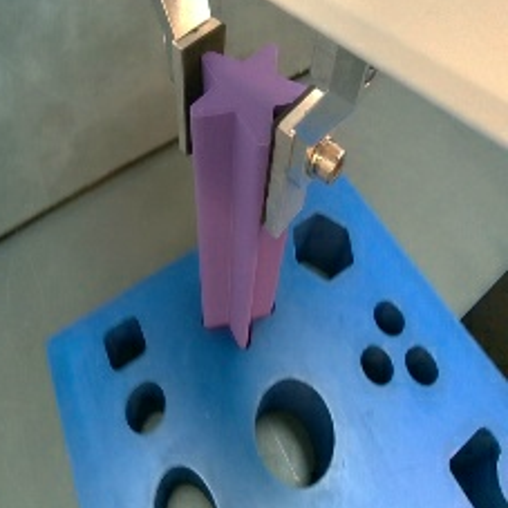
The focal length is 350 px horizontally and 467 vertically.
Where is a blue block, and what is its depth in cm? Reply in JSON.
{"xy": [406, 417], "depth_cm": 18.4}
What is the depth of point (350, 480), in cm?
17.1
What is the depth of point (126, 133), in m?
0.34
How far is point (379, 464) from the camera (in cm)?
17.4
